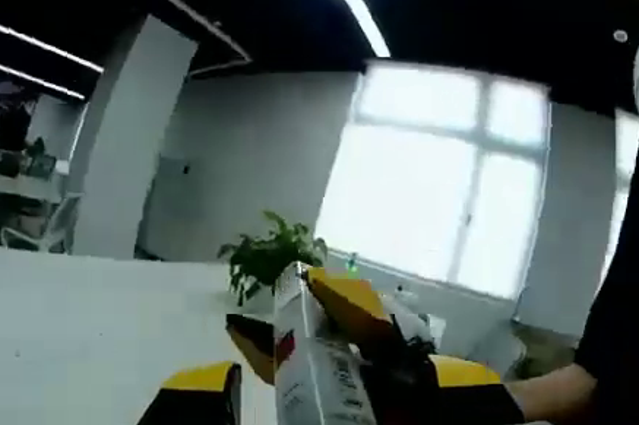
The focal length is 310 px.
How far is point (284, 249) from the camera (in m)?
1.020
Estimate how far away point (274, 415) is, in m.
0.499
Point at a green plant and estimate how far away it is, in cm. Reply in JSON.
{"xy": [258, 260], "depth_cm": 101.4}
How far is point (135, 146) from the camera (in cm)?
254.3
